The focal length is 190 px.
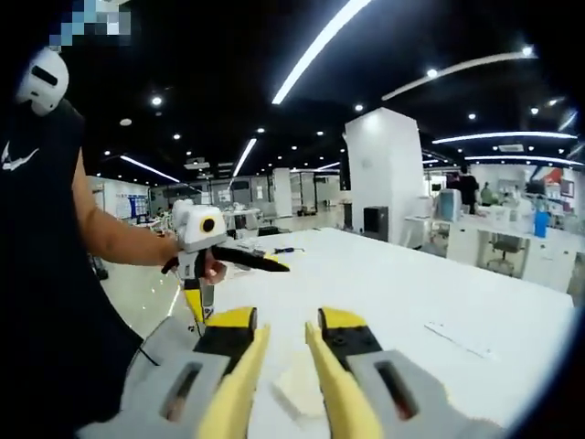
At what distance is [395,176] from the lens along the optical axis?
2.602 m

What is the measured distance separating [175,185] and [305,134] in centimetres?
468.7

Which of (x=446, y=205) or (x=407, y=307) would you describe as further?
(x=446, y=205)

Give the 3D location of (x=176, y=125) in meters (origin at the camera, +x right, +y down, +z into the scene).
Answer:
(-2.160, -1.908, 2.905)

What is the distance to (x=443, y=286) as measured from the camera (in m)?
0.574

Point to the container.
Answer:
(290, 391)

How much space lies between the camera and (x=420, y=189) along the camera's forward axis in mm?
2837

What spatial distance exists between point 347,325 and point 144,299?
3.026 m

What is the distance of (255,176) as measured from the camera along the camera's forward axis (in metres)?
6.048

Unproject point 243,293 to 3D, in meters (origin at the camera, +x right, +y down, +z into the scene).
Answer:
(-0.191, 0.293, 0.767)

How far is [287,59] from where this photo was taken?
1.680 m

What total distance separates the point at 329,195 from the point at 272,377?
568.3 cm

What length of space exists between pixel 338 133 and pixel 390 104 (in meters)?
1.691

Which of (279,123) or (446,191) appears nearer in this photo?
(446,191)

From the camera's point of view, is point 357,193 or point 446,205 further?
point 357,193

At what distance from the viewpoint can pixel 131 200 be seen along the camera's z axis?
5.058 m

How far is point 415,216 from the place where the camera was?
2393mm

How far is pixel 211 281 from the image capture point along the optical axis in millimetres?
322
